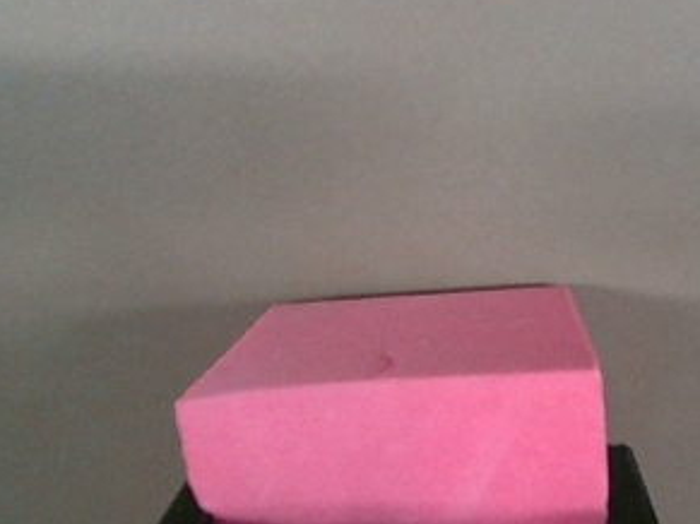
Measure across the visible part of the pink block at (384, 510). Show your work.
Physical size ≈ 5.3 cm
Endpoints: (217, 521), (603, 497)
Size in pixels = √((603 - 217)² + (521 - 497)²) = 387 px
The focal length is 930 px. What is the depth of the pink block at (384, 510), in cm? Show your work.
Distance from the camera = focal length × physical size / size in pixels = 930 × 5.3 / 387 = 12.7 cm
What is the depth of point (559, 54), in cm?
18.3
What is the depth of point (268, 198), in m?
0.19
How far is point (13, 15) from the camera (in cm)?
18.0
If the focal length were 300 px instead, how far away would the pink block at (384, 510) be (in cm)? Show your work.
Distance from the camera = focal length × physical size / size in pixels = 300 × 5.3 / 387 = 4.1 cm
